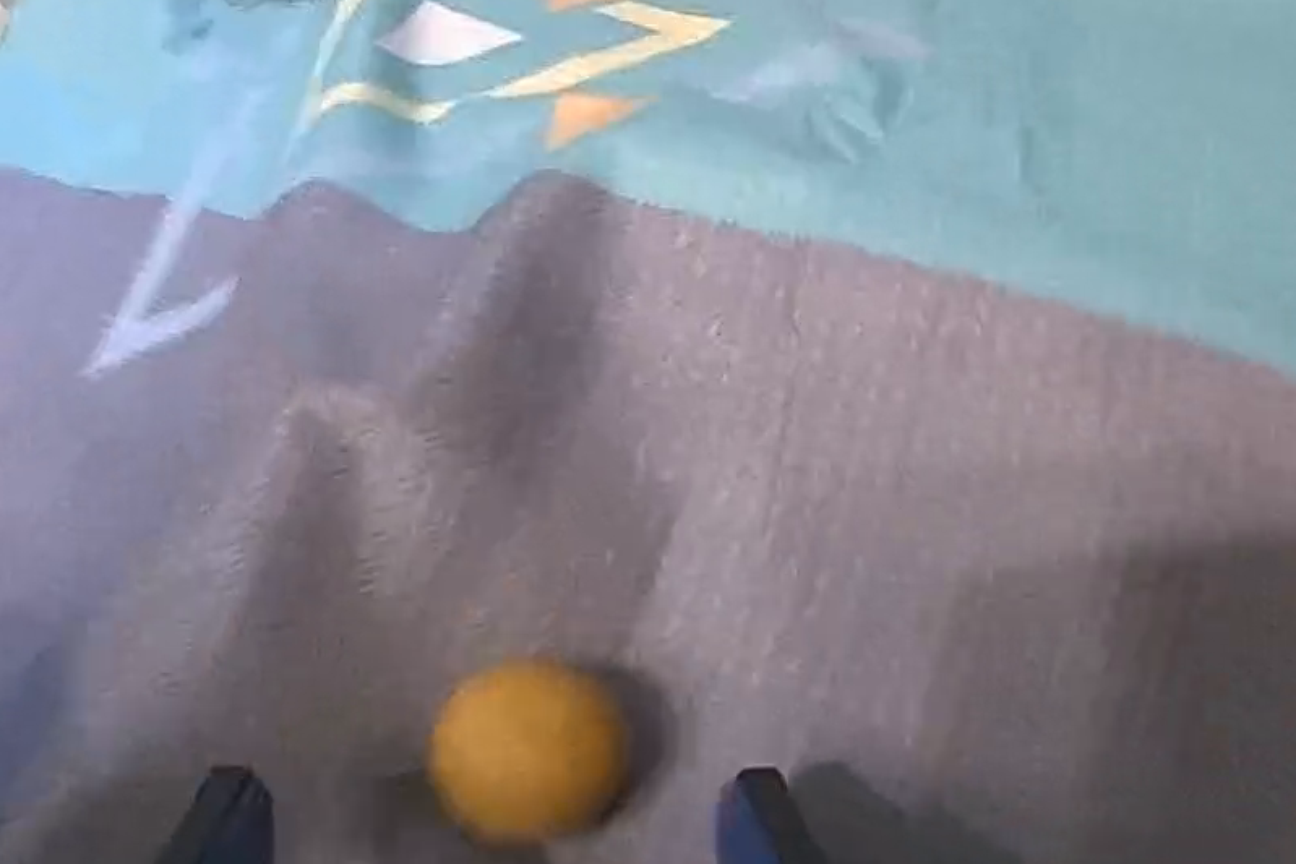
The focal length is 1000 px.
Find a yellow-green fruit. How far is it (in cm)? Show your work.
Position in the image: (524, 741)
Edge pixels: (429, 752), (626, 752)
Size in the image = 626 − 429 = 197 px
Actual size ≈ 2.6 cm
Distance from the camera = focal length × actual size ÷ size in the image = 1000 × 2.6 ÷ 197 = 13.2 cm
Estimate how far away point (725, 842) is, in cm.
11.2
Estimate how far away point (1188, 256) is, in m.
0.16
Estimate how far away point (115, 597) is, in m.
0.15
